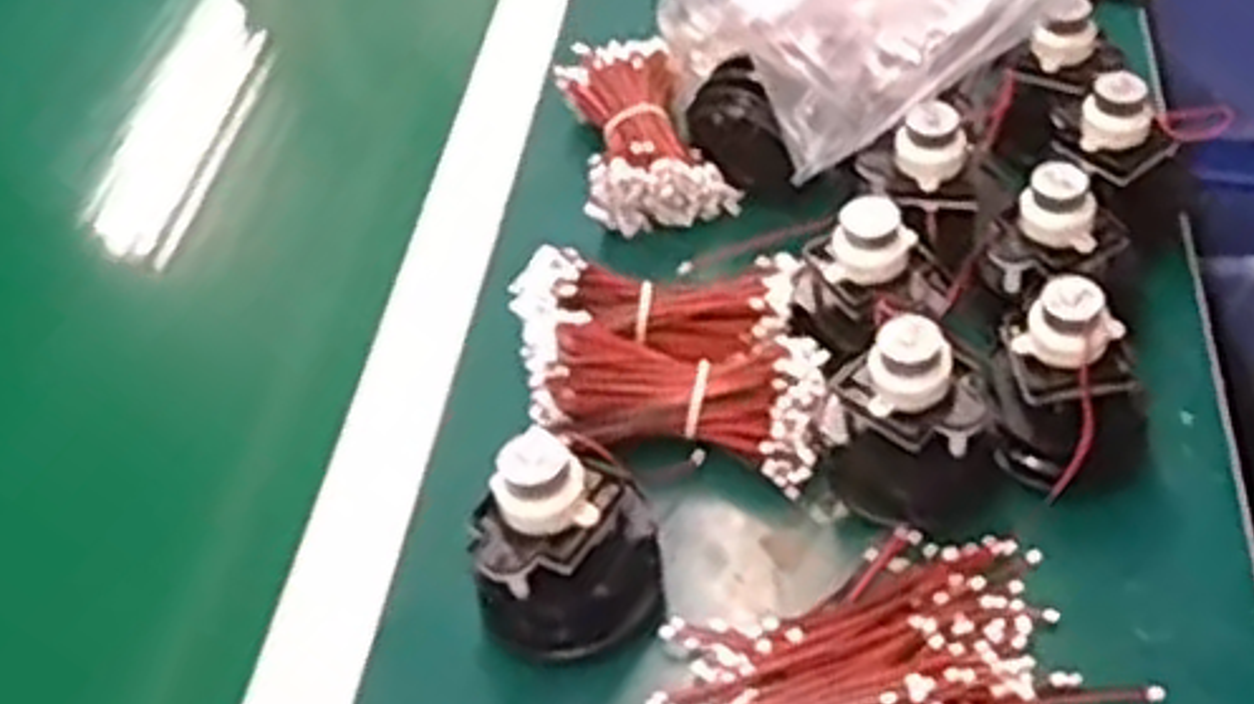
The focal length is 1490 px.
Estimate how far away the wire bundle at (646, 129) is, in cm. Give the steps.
Edges: (623, 42), (670, 232)
Actual size ≈ 10.1 cm
Size in pixels = √((670 − 623)² + (232 − 42)²) = 196 px
Distance from the camera = focal length × actual size ÷ size in pixels = 1490 × 10.1 ÷ 196 = 76.8 cm
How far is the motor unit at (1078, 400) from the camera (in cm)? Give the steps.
Edges: (1065, 273), (1065, 496)
Actual size ≈ 9.0 cm
Size in pixels = 496 − 273 = 223 px
Distance from the camera = focal length × actual size ÷ size in pixels = 1490 × 9.0 ÷ 223 = 60.1 cm
